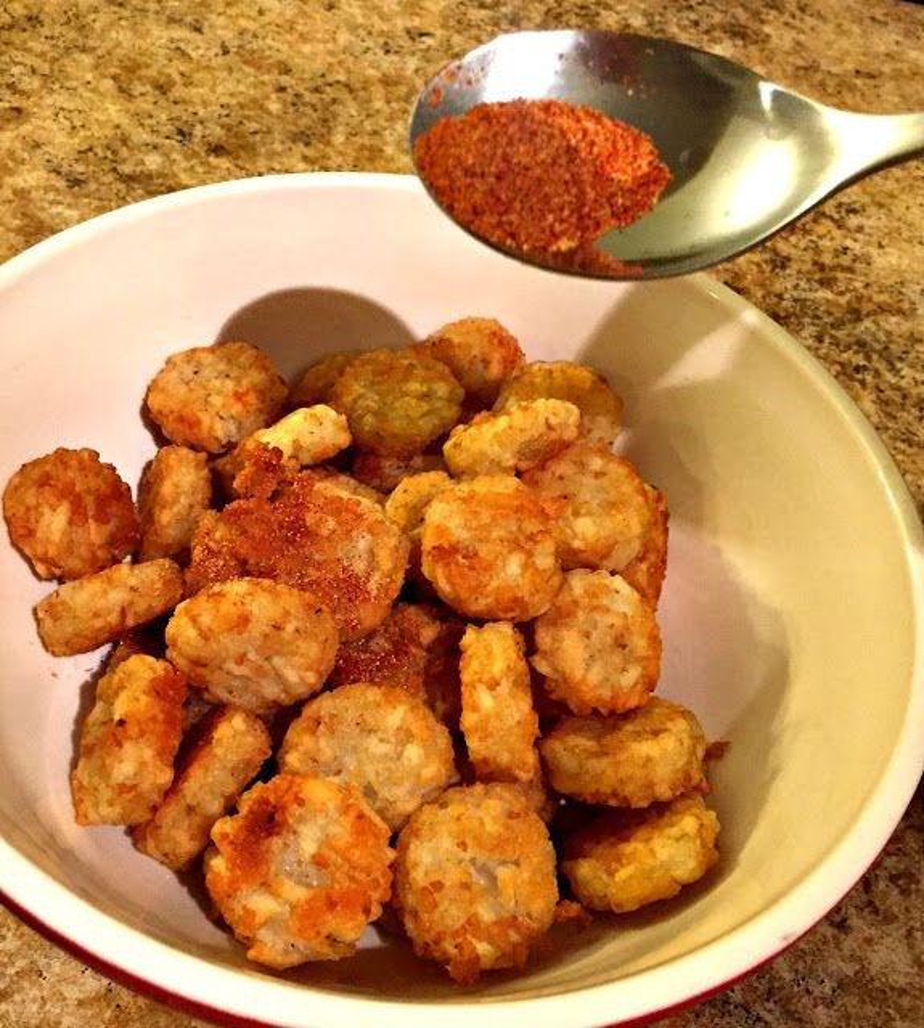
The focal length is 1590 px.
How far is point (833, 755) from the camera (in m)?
0.217
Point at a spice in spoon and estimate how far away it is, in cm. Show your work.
Location: (540, 174)
Edge pixels: (418, 164), (666, 183)
Apparent span = √((666 - 418)² + (183 - 164)²) = 249 px
Actual span ≈ 3.7 cm
Distance from the camera = focal length · actual span / apparent span = 1590 · 3.7 / 249 = 23.6 cm
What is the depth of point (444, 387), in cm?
25.9
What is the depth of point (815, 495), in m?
0.241
